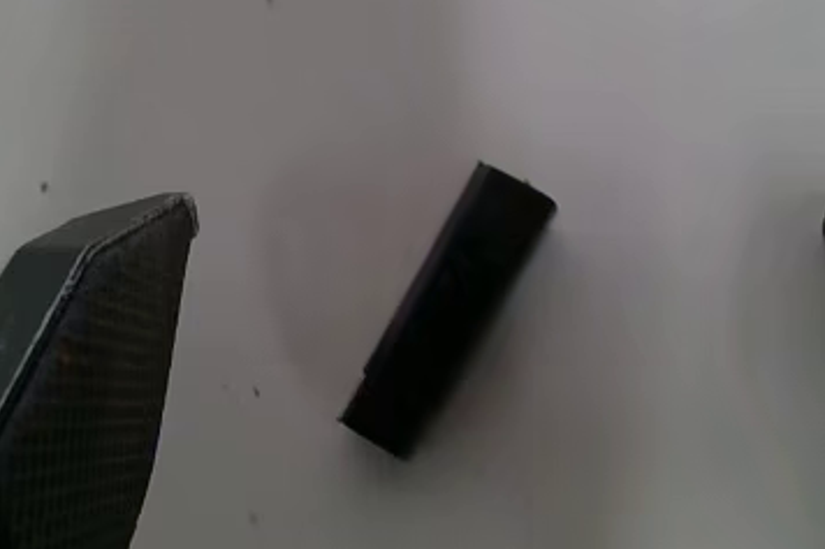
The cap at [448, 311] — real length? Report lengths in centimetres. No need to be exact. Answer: 4 cm
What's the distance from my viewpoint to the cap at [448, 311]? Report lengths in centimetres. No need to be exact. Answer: 11 cm
